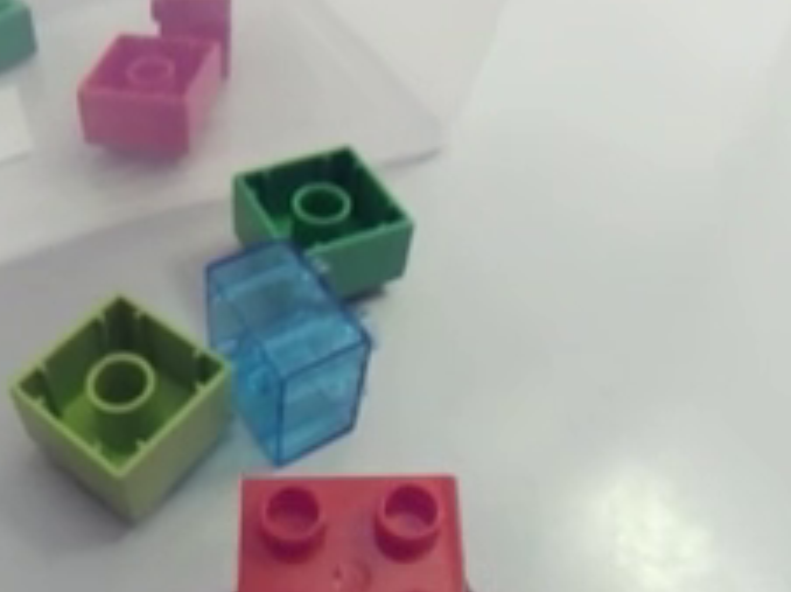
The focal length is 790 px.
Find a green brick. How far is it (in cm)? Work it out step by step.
Position in the image: (309, 201)
Edge pixels: (252, 172), (409, 257)
Apparent size = sqrt((409 - 252)^2 + (257 - 172)^2) = 179 px
Physical size ≈ 4.3 cm
Depth = focal length * physical size / apparent size = 790 * 4.3 / 179 = 19.0 cm
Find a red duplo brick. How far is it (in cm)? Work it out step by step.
Position in the image: (351, 541)
Edge pixels: (239, 584), (463, 584)
Apparent size = 463 - 239 = 224 px
Physical size ≈ 3.0 cm
Depth = focal length * physical size / apparent size = 790 * 3.0 / 224 = 10.6 cm
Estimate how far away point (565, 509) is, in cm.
16.4
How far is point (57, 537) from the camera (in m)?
0.149
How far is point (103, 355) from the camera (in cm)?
15.8
